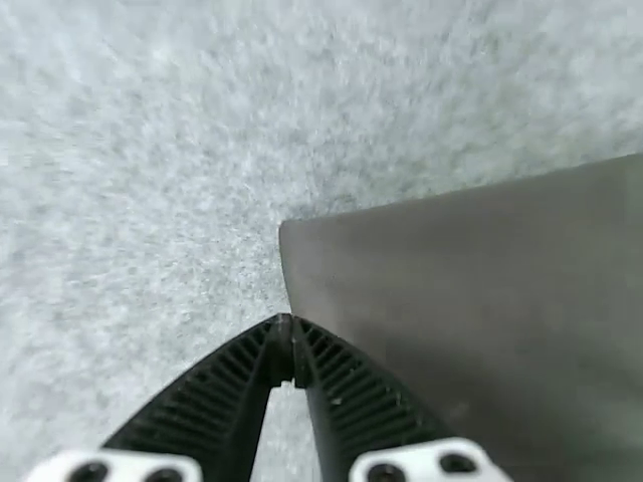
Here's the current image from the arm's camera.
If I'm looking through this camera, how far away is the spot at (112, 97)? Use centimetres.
18.3
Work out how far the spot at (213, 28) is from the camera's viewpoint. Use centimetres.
18.2
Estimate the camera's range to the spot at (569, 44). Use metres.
0.187
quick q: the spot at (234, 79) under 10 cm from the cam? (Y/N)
N
